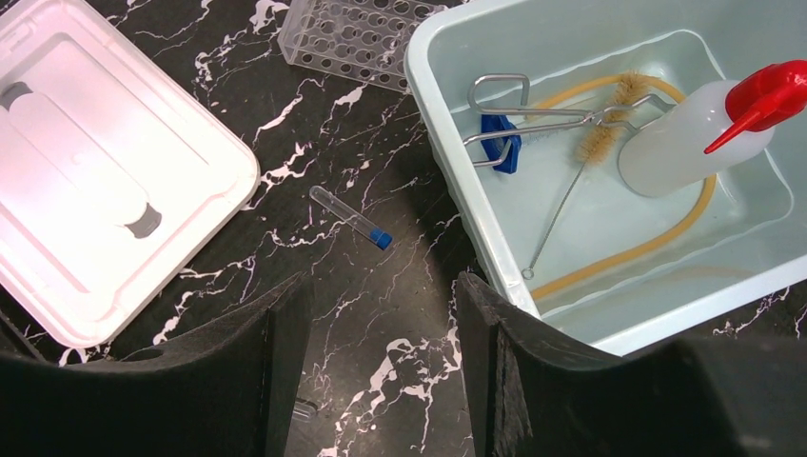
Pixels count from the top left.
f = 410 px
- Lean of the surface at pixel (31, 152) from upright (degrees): 90 deg
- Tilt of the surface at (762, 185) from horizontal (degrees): 76 deg
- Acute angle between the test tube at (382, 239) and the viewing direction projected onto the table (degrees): 55 deg
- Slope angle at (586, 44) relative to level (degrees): 87 deg
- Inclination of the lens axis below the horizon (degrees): 79 deg
